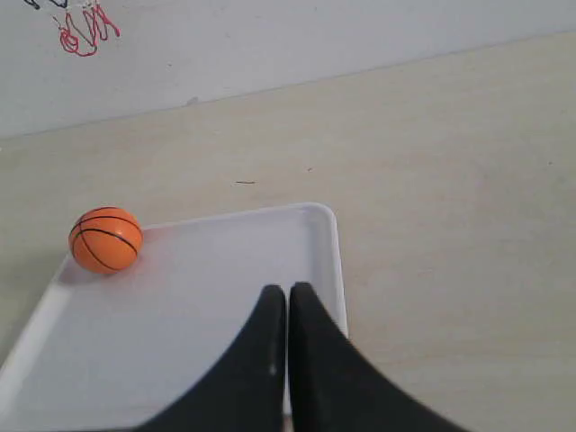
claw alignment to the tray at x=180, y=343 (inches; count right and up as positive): (-3.0, -5.7)
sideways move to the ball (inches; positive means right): -5.8
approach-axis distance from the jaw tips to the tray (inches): 6.8
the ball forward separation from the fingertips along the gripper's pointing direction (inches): 9.3
